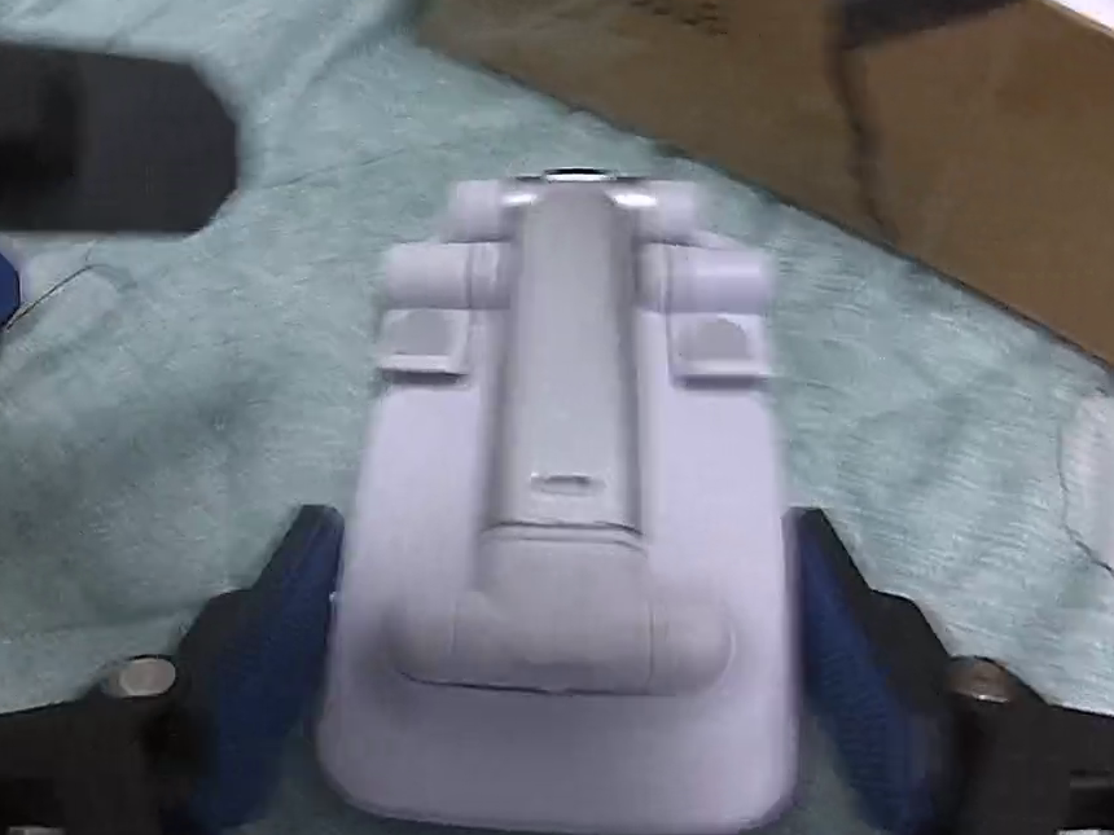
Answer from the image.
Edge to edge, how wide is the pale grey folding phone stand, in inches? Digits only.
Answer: 2.5
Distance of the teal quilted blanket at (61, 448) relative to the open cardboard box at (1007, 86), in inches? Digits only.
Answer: 7.4
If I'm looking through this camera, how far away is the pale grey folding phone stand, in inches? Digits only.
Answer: 4.1
